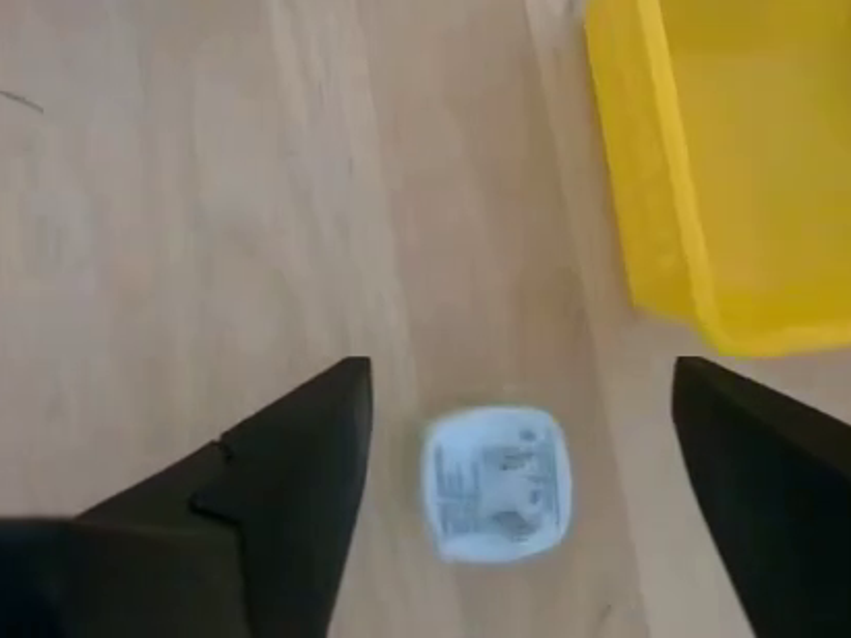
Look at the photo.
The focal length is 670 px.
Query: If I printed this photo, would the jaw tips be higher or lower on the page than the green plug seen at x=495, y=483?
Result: Higher.
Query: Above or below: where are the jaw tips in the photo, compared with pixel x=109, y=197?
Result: Below.
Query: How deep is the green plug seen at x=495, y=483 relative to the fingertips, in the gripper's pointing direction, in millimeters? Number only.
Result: 27
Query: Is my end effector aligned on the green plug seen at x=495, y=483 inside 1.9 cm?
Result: No.
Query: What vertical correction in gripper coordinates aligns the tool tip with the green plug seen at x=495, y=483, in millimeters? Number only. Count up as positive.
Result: -42
